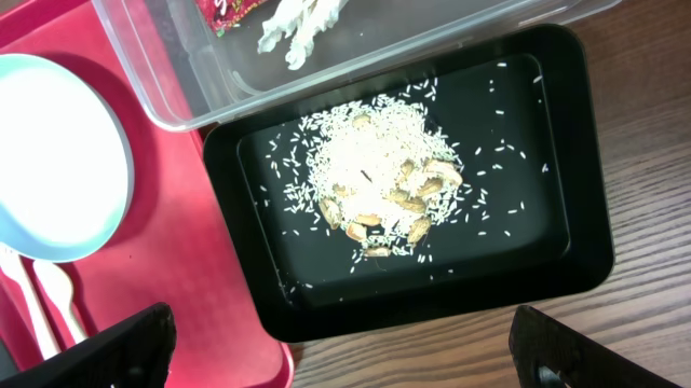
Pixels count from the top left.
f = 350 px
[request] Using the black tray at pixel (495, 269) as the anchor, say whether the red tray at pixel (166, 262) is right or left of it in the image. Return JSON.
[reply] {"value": "left"}
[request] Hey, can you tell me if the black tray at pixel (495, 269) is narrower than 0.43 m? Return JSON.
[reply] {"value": true}
